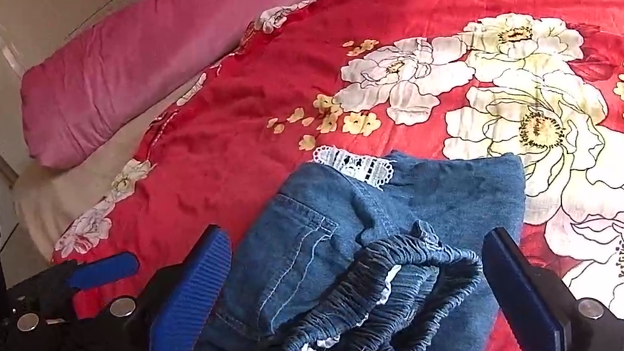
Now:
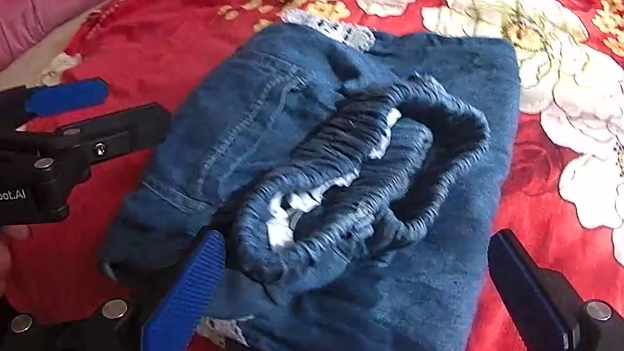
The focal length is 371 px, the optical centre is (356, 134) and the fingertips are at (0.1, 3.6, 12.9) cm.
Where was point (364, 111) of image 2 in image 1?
[366, 274]
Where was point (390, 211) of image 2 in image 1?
[390, 346]
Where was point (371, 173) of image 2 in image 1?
[376, 317]
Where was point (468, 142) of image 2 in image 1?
[464, 278]
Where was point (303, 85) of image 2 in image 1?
[329, 237]
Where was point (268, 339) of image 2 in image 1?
out of view
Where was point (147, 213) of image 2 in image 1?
[222, 338]
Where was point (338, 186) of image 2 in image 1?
[353, 328]
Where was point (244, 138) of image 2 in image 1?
[286, 286]
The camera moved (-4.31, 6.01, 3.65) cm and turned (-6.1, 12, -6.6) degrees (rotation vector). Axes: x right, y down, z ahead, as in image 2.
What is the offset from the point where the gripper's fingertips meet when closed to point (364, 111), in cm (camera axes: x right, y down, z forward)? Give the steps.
Same point in image 1: (366, 274)
Lens distortion: small
Without the rotation = (366, 274) rotated by (6.1, -12, 6.6) degrees = (275, 229)
Disparity in y = 229 − 111 = 118 px
Pixels from centre = 229 − 134 = 95 px
Depth = (focal length × move down − pixels from centre × move ahead) ÷ disparity = (371 × 6.01 − 95 × 3.65) ÷ 118 = (2229.71 − 346.75) ÷ 118 = 1882.96 ÷ 118 = 16.0 cm
Right of the camera = (x − centre x) × depth ÷ focal length = (364 − 356) × 16.0 ÷ 371 = 0.3 cm
Down from the camera = (y − centre y) × depth ÷ focal length = (111 − 134) × 16.0 ÷ 371 = -1.0 cm
Offset = (right, down, depth) − fingertips = (0.3, -1.0, 16.0) − (0.1, 3.6, 12.9) = (0.2, -4.6, 3.1) cm
Would closing now pinch that exact spot? no
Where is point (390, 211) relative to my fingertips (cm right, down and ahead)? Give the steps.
Same point in image 1: (390, 346)
Lens distortion: significant, but it mostly cancels in the depth
Without the rotation = (390, 346) rotated by (6.1, -12, 6.6) degrees = (291, 296)
Disparity in x = 291 − 390 = -99 px
Pixels from centre = 291 − 356 = -65 px
Depth = (focal length × move right − pixels from centre × move ahead) ÷ disparity = (371 × (-4.31) − (-65) × 3.65) ÷ (-99) = (-1599.01 − (-237.25)) ÷ (-99) = -1361.76 ÷ (-99) = 13.8 cm
Right of the camera = (x − centre x) × depth ÷ focal length = (390 − 356) × 13.8 ÷ 371 = 1.3 cm
Down from the camera = (y − centre y) × depth ÷ focal length = (211 − 134) × 13.8 ÷ 371 = 2.9 cm
Offset = (right, down, depth) − fingertips = (1.3, 2.9, 13.8) − (0.1, 3.6, 12.9) = (1.2, -0.7, 0.9) cm
Would closing now pinch that exact spot? maybe
